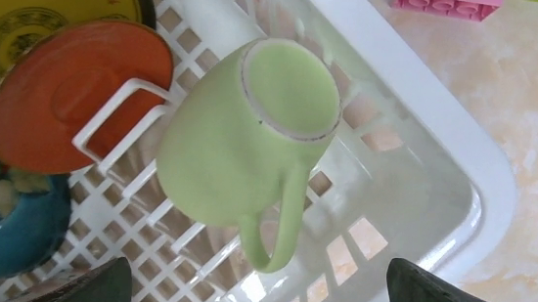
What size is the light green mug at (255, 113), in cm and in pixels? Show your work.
Real size: about 10.5 cm
Edge pixels: (218, 225), (280, 39)
Apparent size = sqrt((280 - 218)^2 + (225 - 39)^2) = 196 px
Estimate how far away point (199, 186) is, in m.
0.23
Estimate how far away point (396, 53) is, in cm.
16.4
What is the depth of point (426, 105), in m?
0.17
